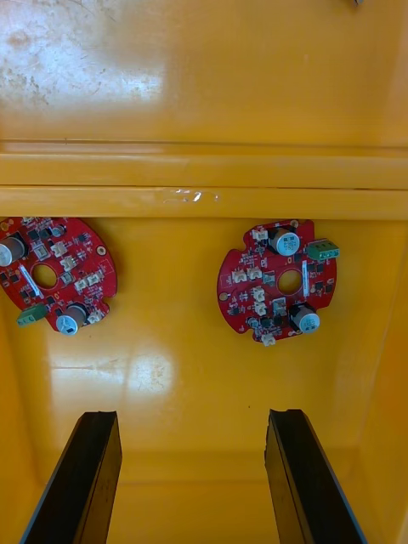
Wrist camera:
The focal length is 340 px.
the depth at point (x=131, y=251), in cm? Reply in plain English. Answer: 23.8 cm, roughly.
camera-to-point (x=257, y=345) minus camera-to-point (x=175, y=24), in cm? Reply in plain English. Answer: Point (x=257, y=345) is farther by 7.5 cm.
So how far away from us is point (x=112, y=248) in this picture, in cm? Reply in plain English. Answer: The camera is 23.7 cm from point (x=112, y=248).
